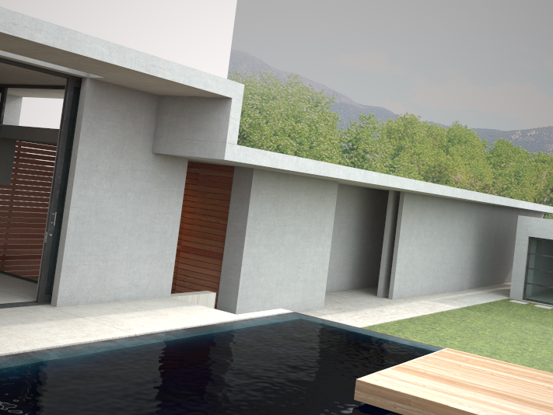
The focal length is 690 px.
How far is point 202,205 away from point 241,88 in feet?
14.6

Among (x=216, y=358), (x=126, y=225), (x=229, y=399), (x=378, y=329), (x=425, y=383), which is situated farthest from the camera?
(x=378, y=329)

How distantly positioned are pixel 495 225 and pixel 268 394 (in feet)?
68.5

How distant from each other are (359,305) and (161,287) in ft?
23.0

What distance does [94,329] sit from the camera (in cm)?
882

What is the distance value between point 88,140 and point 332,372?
4.76m

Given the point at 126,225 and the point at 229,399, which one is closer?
the point at 229,399

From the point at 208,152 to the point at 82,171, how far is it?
182cm

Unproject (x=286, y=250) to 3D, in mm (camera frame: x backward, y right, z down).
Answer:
(-14463, 214, 894)

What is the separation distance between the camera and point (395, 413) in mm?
6873

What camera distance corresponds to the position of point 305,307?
15339 millimetres

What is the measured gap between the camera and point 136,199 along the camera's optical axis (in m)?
10.8

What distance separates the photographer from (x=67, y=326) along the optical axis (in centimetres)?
877

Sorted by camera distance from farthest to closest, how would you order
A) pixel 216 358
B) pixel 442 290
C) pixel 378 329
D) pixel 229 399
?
pixel 442 290 → pixel 378 329 → pixel 216 358 → pixel 229 399

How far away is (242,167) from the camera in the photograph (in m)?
13.4

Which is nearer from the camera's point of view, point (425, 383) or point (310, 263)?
point (425, 383)

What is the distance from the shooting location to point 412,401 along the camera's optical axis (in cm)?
664

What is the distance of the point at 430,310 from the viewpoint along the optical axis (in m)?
17.9

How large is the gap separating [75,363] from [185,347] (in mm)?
1532

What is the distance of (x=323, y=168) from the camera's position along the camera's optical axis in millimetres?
12404

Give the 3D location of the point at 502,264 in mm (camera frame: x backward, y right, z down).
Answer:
(-27223, 8916, 2250)

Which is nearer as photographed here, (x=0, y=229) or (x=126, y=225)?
(x=126, y=225)

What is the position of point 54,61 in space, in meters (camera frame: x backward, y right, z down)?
(-8.59, -2.79, -1.83)
